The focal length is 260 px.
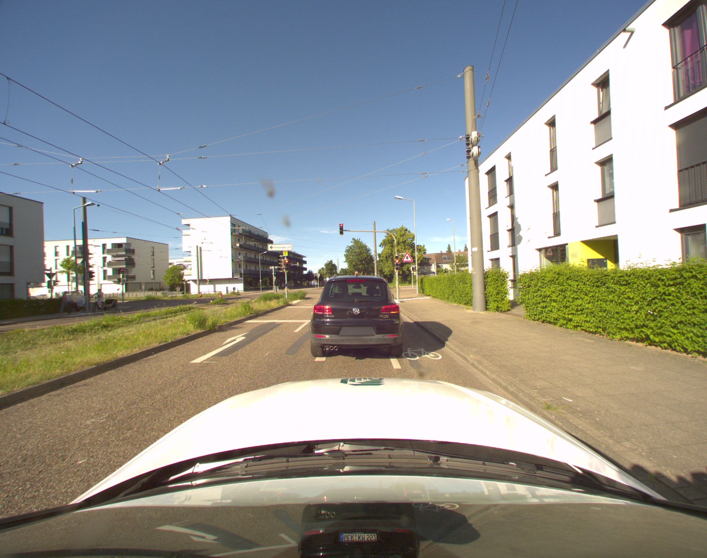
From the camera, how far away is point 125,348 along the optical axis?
558 cm

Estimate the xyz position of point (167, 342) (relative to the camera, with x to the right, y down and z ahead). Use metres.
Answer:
(-4.54, 1.53, 6.28)

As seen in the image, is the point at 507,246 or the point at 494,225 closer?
the point at 507,246

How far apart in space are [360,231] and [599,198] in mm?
13397

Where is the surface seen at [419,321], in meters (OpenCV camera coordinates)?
(2.08, 1.50, 9.03)

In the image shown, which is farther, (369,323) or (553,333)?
(553,333)

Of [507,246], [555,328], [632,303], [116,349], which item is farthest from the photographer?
[507,246]

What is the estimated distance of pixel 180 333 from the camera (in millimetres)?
7255

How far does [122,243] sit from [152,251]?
6754 mm

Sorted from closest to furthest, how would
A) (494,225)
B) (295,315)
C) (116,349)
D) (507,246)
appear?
(116,349), (295,315), (507,246), (494,225)

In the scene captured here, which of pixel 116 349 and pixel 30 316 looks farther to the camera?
pixel 30 316

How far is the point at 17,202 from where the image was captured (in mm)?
20462

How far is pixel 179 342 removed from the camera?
6.66m

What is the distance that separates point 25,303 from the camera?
691 inches

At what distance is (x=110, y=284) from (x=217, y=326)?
237ft

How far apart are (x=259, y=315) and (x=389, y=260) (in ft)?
128

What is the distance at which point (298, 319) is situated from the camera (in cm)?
1067

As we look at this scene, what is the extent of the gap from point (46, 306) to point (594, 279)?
30950 mm

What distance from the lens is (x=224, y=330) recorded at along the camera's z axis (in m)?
8.40

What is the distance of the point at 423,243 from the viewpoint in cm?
5086

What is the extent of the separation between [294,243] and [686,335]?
18797 mm

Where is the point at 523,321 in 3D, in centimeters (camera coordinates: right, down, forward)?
(489, 130, 782)

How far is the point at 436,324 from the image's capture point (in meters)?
8.22
